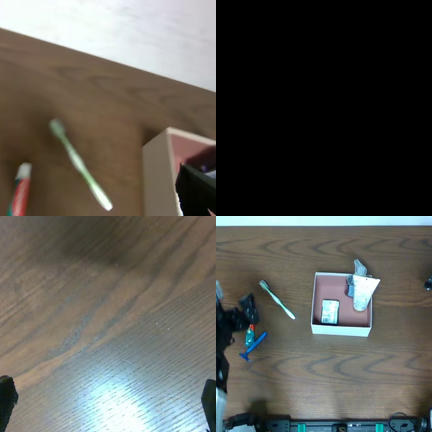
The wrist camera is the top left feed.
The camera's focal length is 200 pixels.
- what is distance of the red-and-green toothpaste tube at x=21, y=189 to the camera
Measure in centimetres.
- About 27.8 cm.
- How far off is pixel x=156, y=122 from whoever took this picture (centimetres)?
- Maybe 50.4 cm.
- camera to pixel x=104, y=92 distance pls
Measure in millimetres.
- The depth is 493 mm.
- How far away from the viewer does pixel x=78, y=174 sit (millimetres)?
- It's 348 mm away.
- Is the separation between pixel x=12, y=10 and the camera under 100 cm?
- Yes
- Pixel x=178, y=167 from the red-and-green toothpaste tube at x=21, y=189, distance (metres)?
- Approximately 0.327 m.
